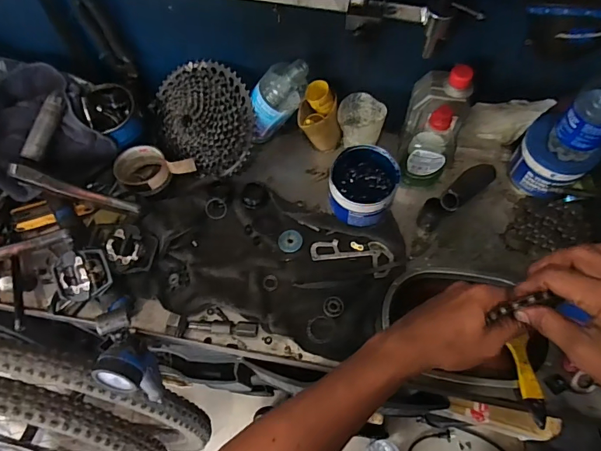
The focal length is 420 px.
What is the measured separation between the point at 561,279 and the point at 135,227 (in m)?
0.556

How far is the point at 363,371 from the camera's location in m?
0.357

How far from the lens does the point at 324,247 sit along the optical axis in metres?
0.648

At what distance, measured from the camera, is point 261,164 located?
73.8 centimetres

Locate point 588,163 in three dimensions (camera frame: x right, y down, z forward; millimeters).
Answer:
(421, -90, 604)

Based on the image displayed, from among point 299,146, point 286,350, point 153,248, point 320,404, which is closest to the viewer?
point 320,404

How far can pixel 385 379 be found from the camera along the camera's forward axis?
35.2 cm

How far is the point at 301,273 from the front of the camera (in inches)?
24.70

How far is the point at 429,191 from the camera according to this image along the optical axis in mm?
708

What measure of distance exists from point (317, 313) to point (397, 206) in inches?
9.08

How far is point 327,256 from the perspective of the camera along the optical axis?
64.4 cm

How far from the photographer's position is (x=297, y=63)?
2.040ft

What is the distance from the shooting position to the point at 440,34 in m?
0.543

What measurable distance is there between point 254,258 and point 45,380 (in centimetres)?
48.4

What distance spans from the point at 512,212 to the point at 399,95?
10.29 inches

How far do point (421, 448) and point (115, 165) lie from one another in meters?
1.156

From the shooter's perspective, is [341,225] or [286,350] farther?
[341,225]

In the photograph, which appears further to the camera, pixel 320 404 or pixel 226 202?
pixel 226 202

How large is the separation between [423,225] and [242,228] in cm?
29.0

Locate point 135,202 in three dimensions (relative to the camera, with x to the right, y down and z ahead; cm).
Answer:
(-25.9, -3.7, 66.0)

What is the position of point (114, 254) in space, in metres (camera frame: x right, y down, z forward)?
(-0.273, 0.042, 0.616)

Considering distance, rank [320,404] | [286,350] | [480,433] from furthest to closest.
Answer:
[480,433], [286,350], [320,404]

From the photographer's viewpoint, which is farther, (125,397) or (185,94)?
(125,397)
